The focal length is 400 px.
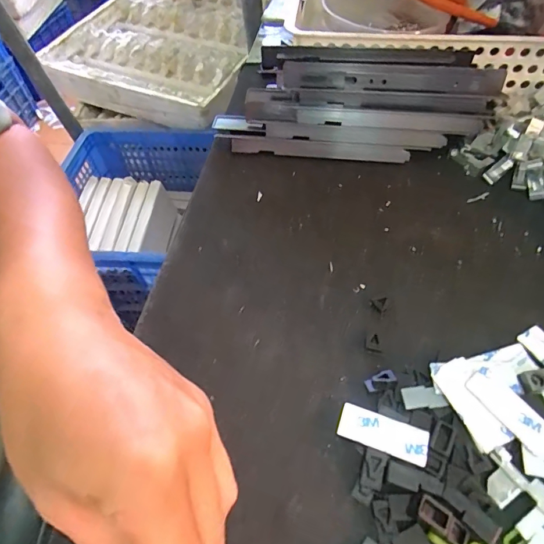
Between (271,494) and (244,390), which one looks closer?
(271,494)

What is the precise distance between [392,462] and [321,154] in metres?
0.273

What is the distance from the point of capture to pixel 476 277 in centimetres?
32.0

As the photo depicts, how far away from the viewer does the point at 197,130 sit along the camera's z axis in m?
0.808

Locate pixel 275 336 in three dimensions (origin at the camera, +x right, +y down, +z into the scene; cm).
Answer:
(0.2, 4.5, 29.5)

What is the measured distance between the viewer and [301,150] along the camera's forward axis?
393mm

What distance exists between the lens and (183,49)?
0.907 m

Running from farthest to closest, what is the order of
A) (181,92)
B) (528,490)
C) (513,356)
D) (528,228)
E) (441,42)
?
(181,92), (441,42), (528,228), (513,356), (528,490)

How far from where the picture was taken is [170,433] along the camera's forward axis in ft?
0.560

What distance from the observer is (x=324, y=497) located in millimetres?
240

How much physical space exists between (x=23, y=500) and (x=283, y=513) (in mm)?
189

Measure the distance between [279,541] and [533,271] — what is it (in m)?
0.264

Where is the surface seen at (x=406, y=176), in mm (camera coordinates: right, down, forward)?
(129, -92, 378)

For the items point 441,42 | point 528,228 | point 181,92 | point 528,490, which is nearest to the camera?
point 528,490

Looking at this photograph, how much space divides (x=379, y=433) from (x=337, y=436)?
0.025 m

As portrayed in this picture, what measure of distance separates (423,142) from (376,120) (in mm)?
50

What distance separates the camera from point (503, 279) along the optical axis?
0.315m

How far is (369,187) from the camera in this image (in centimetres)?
37.4

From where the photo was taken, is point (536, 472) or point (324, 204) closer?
point (536, 472)

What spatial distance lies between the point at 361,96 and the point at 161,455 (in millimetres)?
348

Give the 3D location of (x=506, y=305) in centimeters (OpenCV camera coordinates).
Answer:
(17.4, 2.4, 30.0)

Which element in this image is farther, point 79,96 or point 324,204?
point 79,96

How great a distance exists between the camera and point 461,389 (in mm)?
255
